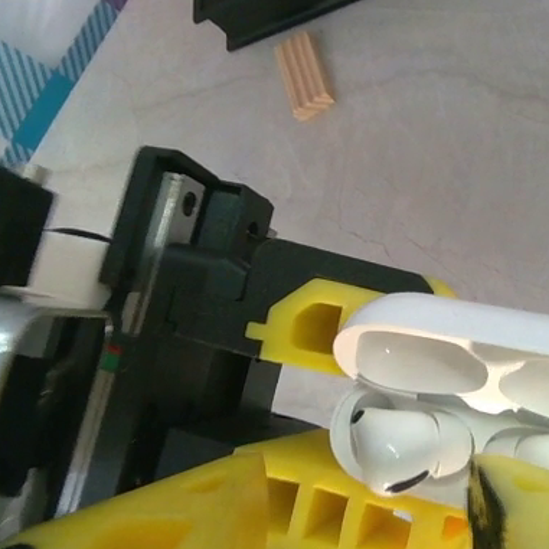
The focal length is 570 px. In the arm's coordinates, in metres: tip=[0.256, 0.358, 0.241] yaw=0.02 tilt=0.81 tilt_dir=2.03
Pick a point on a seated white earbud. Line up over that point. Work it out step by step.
Seated white earbud: at (401, 445)
Going straight down, the gripper lands at: (396, 475)
Offset right in the image ≈ 0.001 m
Offset up in the image ≈ 0.006 m
Image right, in the arm's axes = (cos(yaw), sin(yaw)) = (cos(0.02), sin(0.02)) = (1.000, 0.020)
Image up, in the arm's axes = (-sin(yaw), cos(yaw)) = (-0.020, 1.000)
Move = offset right · image right + offset up · image up = 0.001 · (1.000, 0.020) + 0.006 · (-0.020, 1.000) = (0.001, 0.006) m
New position = tip + move = (0.256, 0.358) + (0.001, 0.006) = (0.257, 0.364) m
Distance to move = √(0.001² + 0.006²) = 0.006 m
Lined up already (within 0.02 m)? 0.006 < 0.02, so yes
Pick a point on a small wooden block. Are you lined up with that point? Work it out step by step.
Small wooden block: at (304, 75)
Going straight down, the gripper lands at: (396, 475)
Offset right in the image ≈ -0.136 m
Offset up in the image ≈ 0.242 m
Image right, in the arm's axes = (cos(yaw), sin(yaw)) = (cos(0.02), sin(0.02)) = (1.000, 0.020)
Image up, in the arm's axes = (-sin(yaw), cos(yaw)) = (-0.020, 1.000)
Move = offset right · image right + offset up · image up = -0.136 · (1.000, 0.020) + 0.242 · (-0.020, 1.000) = (-0.141, 0.239) m
New position = tip + move = (0.256, 0.358) + (-0.141, 0.239) = (0.115, 0.597) m
Distance to move = √((-0.141)² + 0.239²) = 0.277 m
Lined up (within 0.02 m)? 0.277 ≥ 0.02, so no
